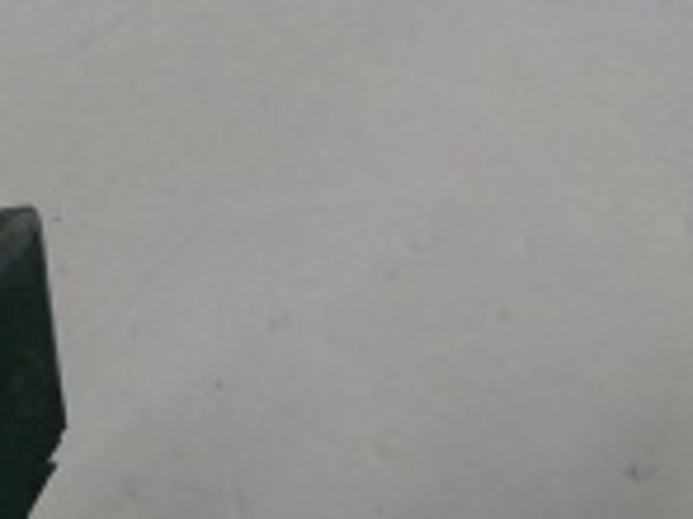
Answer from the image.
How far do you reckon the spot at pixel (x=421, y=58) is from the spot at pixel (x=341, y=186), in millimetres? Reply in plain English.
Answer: Going straight from the spot at pixel (x=421, y=58) to the spot at pixel (x=341, y=186) covers 37 millimetres.
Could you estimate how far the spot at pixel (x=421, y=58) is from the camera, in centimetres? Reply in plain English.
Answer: In camera coordinates, the spot at pixel (x=421, y=58) has a depth of 20.8 centimetres.
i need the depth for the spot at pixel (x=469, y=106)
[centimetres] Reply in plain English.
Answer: From the lens, the spot at pixel (x=469, y=106) is about 19.7 centimetres away.
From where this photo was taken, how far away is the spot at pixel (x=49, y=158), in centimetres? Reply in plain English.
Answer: Seen from the camera, the spot at pixel (x=49, y=158) lies at a depth of 20.4 centimetres.
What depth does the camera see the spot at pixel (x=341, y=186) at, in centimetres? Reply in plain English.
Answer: From the lens, the spot at pixel (x=341, y=186) is about 18.8 centimetres away.
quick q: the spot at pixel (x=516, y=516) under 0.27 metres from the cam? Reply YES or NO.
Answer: YES
